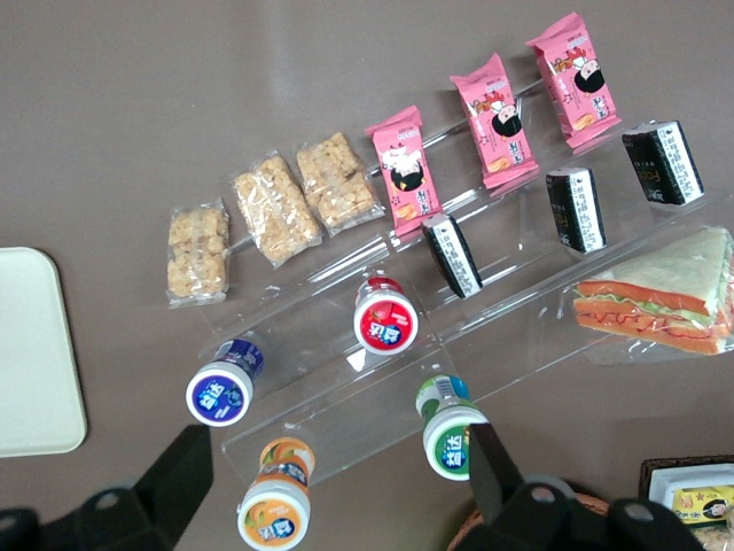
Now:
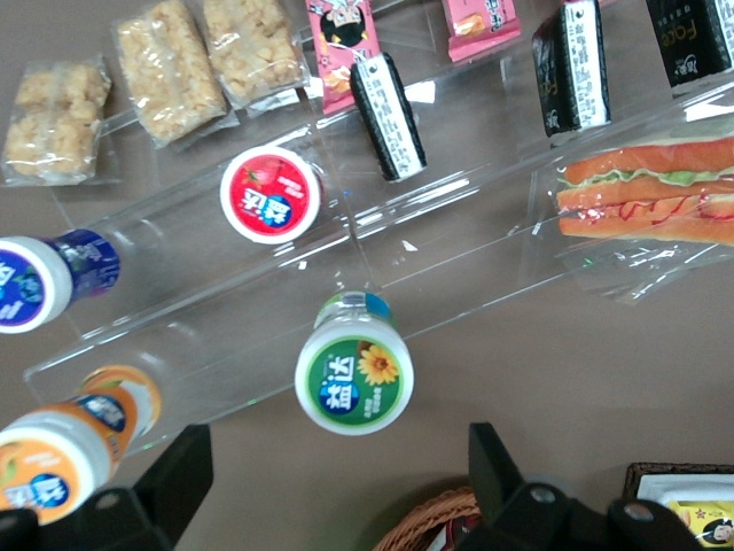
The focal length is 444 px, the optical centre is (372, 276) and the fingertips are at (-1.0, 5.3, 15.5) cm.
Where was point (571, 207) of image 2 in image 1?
[584, 310]
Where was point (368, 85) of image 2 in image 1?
[441, 240]
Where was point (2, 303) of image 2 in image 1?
[217, 408]
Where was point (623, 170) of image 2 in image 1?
[616, 295]
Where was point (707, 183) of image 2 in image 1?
[666, 315]
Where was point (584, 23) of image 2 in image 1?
[583, 185]
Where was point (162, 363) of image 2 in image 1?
[313, 433]
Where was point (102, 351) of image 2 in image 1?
[272, 428]
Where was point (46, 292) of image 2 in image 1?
[244, 398]
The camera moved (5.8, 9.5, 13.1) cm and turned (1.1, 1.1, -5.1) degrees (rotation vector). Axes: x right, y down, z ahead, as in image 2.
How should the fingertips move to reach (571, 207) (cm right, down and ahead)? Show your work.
Same point in image 1: (584, 310)
Lens distortion: small
Corrected for the turn = (584, 310) rotated by (-1.1, -1.1, 5.1) degrees = (570, 336)
Shift in y = 336 - 207 = 129 px
Pixels from centre = 336 - 276 = 60 px
Depth = (focal length * move down - pixels from centre * move ahead) / shift = (444 * 9.5 - 60 * 13.1) / 129 = (4218 - 786) / 129 = 3432 / 129 = 26.6 cm
Right of the camera ~ 12.1 cm
Down from the camera ~ -4.2 cm
Offset = (right, down, depth) - fingertips = (12.1, -4.2, 26.6) - (-1.0, 5.3, 15.5) = (13.1, -9.5, 11.1) cm
Would the fingertips close on that exact spot? no
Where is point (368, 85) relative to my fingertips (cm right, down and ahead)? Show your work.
Same point in image 1: (441, 240)
Lens distortion: small
Corrected for the turn = (441, 240) rotated by (-1.1, -1.1, 5.1) degrees = (435, 255)
Shift in y = 255 - 85 = 170 px
Pixels from centre = 255 - 276 = -21 px
Depth = (focal length * move down - pixels from centre * move ahead) / shift = (444 * 9.5 - (-21) * 13.1) / 170 = (4218 - (-275.1)) / 170 = 4493.1 / 170 = 26.4 cm
Right of the camera = (x - centre x) * depth / focal length = (368 - 372) * 26.4 / 444 = -0.2 cm
Down from the camera = (y - centre y) * depth / focal length = (85 - 276) * 26.4 / 444 = -11.4 cm
Offset = (right, down, depth) - fingertips = (-0.2, -11.4, 26.4) - (-1.0, 5.3, 15.5) = (0.8, -16.7, 10.9) cm
Would the fingertips close on that exact spot? no
